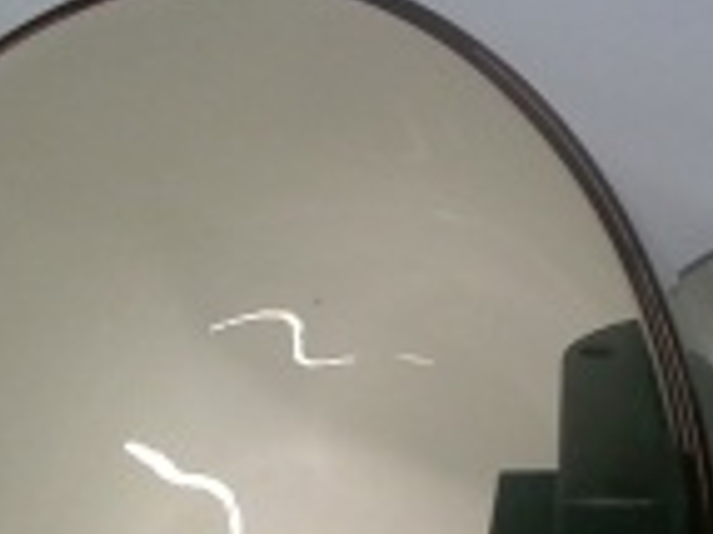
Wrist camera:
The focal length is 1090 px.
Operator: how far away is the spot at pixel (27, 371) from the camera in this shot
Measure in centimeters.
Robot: about 16.4 cm
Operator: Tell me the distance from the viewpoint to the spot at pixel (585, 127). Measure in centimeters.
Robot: about 28.6 cm
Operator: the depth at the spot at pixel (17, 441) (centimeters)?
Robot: about 16.9 cm
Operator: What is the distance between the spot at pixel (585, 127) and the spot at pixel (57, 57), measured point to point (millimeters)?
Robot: about 181 mm
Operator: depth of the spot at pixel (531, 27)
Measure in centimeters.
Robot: about 30.4 cm
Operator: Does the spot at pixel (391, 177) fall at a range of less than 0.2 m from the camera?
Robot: yes
